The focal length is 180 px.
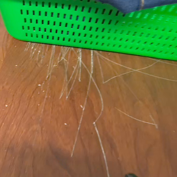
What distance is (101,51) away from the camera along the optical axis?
0.26m

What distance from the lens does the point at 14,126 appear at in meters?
0.17

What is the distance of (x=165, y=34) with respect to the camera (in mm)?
234

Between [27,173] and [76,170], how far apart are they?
0.04 metres

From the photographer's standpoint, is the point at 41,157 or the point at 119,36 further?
the point at 119,36

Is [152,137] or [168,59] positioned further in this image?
[168,59]

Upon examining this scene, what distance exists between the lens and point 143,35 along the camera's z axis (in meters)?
0.24

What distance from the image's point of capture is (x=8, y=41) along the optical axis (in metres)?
0.23

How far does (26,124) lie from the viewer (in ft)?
0.57

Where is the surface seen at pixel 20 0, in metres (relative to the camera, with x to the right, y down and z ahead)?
(-0.075, -0.091, 0.183)

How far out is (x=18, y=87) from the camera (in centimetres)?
19.5

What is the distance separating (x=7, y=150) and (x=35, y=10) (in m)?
0.15

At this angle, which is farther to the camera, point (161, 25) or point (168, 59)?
point (168, 59)

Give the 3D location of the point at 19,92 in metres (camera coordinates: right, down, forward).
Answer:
(-0.079, 0.004, 0.191)

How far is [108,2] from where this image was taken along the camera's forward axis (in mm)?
164

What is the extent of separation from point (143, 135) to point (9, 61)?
0.17 m

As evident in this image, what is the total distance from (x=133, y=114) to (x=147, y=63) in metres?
0.08

